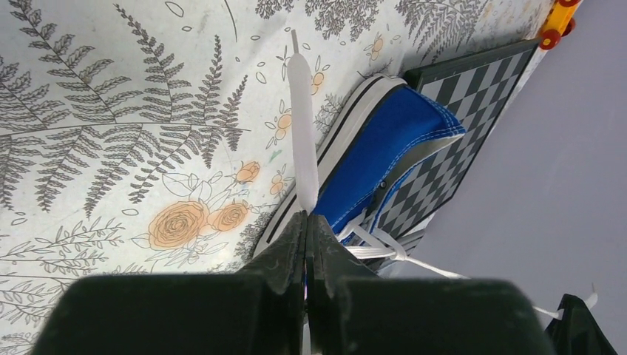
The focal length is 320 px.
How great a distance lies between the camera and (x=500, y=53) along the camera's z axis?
37.1cm

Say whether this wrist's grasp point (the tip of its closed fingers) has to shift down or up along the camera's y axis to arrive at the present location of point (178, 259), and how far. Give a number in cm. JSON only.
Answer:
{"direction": "down", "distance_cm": 3.7}

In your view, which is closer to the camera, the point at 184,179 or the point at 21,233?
the point at 21,233

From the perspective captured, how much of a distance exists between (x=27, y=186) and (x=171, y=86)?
0.074 meters

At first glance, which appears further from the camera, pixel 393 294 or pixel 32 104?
pixel 32 104

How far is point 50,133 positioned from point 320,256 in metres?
0.123

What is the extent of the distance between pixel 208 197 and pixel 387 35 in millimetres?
179

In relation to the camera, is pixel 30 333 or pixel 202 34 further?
pixel 30 333

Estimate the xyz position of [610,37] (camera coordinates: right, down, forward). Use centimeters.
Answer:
(51.9, -25.2, 55.4)

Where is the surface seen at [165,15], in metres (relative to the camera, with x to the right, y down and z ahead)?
(-0.063, -0.070, 0.133)

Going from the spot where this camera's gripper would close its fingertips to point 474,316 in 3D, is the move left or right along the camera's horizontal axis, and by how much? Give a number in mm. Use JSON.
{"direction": "right", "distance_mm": 18}

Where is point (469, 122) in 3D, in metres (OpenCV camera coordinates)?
(0.212, -0.080, 0.435)

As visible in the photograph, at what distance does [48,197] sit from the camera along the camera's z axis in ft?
0.468

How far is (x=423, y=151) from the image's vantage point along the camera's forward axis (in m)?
0.255

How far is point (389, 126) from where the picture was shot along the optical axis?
0.240 m

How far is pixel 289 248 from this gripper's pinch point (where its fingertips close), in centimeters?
5.2

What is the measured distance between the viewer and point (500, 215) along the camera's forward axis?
67.3 cm

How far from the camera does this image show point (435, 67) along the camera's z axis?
0.282 metres

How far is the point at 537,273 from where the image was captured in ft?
2.090

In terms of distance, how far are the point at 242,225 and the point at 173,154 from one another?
0.097m

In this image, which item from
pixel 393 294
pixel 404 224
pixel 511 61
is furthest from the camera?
pixel 404 224

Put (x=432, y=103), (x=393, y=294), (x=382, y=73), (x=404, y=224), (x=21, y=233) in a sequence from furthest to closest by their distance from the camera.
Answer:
(x=404, y=224) > (x=382, y=73) > (x=432, y=103) > (x=21, y=233) > (x=393, y=294)

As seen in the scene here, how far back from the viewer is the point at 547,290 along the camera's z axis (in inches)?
24.72

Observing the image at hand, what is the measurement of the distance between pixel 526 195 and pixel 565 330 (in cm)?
37.6

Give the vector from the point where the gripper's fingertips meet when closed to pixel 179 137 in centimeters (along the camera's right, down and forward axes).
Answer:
(-7.1, -4.2, 2.2)

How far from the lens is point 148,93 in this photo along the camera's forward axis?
14.6 centimetres

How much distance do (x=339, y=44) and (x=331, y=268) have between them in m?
0.173
